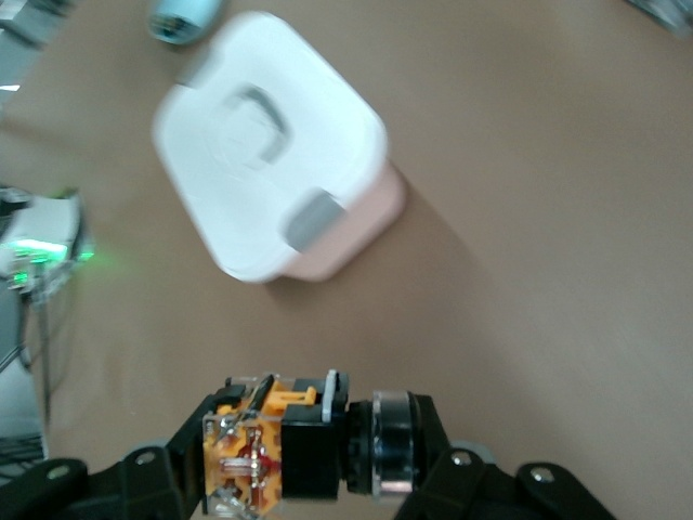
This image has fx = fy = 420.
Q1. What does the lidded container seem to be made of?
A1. Plastic

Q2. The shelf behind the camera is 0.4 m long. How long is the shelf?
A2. 0.4 m

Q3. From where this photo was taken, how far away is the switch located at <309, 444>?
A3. 142 mm.

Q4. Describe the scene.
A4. A container with rounded corners, a white lid and a pale pink base sits on a plain brownish surface. In front, black gripper fingers hold a part with a clear and orange body and a black end. Part of a device with glowing green lights shows at the left edge.

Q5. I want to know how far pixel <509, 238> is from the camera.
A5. 481 mm.

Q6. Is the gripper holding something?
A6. Yes, the gripper is holding a part with an orange and clear body.

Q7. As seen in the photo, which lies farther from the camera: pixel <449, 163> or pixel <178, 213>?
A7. Pixel <178, 213>.

